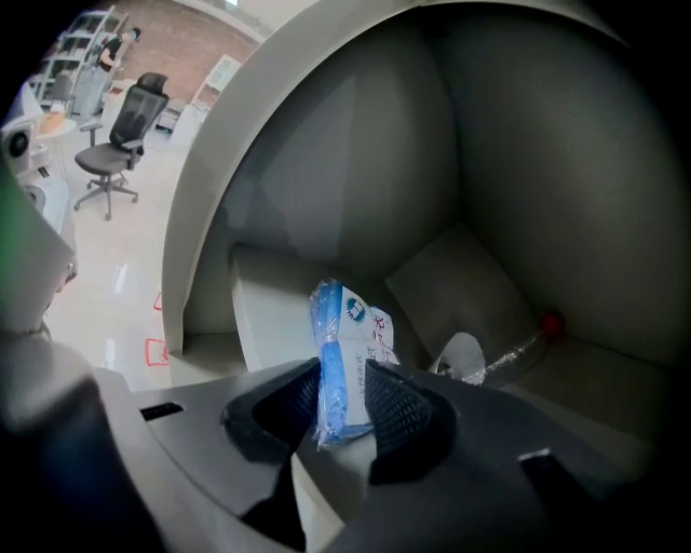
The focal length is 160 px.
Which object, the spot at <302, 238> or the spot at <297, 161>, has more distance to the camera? the spot at <302, 238>
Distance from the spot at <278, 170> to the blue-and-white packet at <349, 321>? 12.5 centimetres
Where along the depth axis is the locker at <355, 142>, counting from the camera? 10.5 centimetres
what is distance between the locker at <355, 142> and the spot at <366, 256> 16.5 centimetres
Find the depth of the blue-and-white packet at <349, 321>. 12.4 centimetres
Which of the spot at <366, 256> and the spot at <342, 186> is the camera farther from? the spot at <366, 256>
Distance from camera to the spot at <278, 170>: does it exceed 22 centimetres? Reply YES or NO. NO
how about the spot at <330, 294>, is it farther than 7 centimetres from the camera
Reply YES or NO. YES
